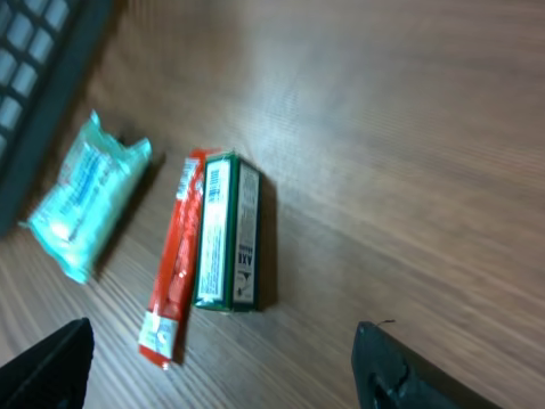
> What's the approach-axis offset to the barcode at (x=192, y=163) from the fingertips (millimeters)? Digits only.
191
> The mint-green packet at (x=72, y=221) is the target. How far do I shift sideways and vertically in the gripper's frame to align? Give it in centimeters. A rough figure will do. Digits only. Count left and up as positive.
+12, -7
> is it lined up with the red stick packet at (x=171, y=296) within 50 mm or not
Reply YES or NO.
NO.
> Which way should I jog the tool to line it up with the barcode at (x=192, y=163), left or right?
left
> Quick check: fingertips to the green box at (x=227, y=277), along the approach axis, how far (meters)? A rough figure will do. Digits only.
0.10
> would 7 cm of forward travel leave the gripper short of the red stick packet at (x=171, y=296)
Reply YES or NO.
YES.
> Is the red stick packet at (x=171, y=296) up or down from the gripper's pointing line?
down
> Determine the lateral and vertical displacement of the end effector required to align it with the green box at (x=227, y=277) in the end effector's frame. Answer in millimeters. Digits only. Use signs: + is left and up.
-2, -52
